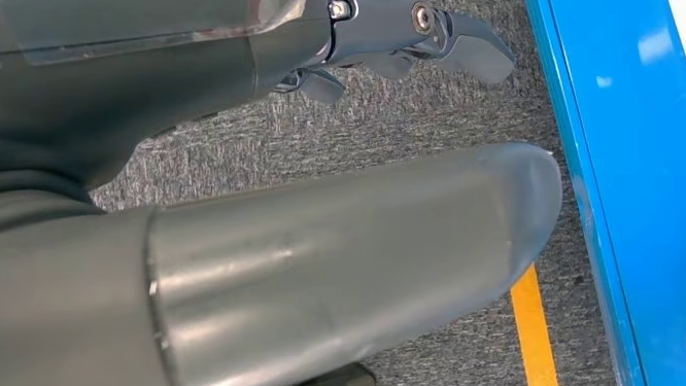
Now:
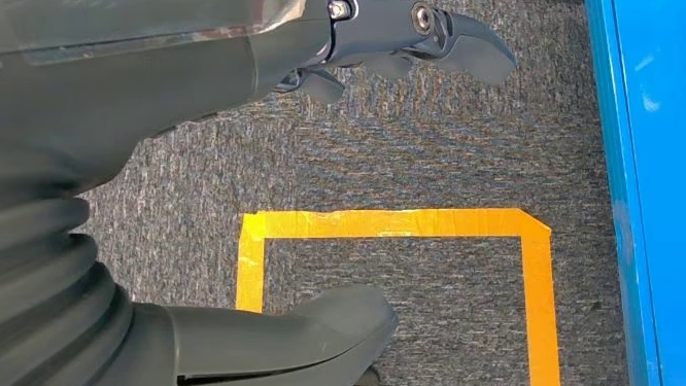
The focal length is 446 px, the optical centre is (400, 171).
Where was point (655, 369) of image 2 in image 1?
[628, 326]
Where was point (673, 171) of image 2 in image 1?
[621, 135]
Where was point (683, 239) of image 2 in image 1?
[638, 198]
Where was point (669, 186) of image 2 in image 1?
[619, 150]
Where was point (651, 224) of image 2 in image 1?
[607, 189]
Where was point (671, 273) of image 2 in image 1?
[631, 232]
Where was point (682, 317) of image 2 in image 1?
[647, 273]
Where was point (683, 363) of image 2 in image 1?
[653, 318]
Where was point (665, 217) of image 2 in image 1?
[620, 180]
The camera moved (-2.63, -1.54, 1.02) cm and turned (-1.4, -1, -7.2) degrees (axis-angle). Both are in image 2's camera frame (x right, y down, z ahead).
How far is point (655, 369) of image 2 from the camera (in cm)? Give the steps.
Same point in image 1: (628, 326)
Lens distortion: small
Without the rotation = (628, 326) rotated by (1.4, 1, 7.2) degrees = (615, 343)
Shift in x = 615 - 655 = -40 px
Pixels from centre = 615 - 400 = 215 px
Depth = (focal length * move right - pixels from centre * move ahead) / shift = (446 * (-2.63) - 215 * 1.02) / (-40) = (-1172.98 - 219.3) / (-40) = -1392.28 / (-40) = 34.8 cm
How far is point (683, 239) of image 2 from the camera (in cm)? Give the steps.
Same point in image 1: (638, 198)
Lens distortion: small
Without the rotation = (638, 198) rotated by (1.4, 1, 7.2) degrees = (643, 218)
Shift in x = 643 - 683 = -40 px
Pixels from centre = 643 - 400 = 243 px
Depth = (focal length * move right - pixels from centre * move ahead) / shift = (446 * (-2.63) - 243 * 1.02) / (-40) = (-1172.98 - 247.86) / (-40) = -1420.84 / (-40) = 35.5 cm
